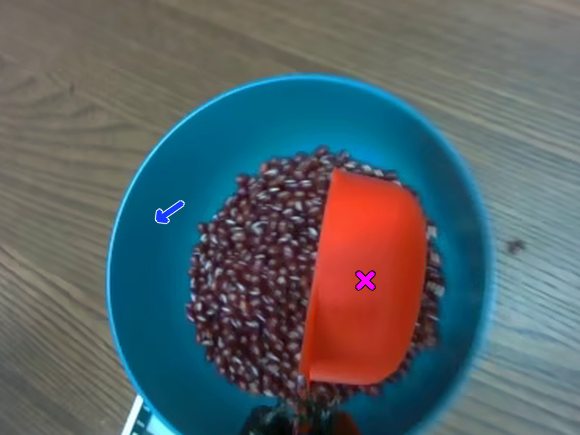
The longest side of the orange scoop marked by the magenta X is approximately 5.4 cm.
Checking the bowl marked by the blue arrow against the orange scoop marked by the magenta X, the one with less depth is the orange scoop.
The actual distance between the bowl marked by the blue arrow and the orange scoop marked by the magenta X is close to 16.1 cm.
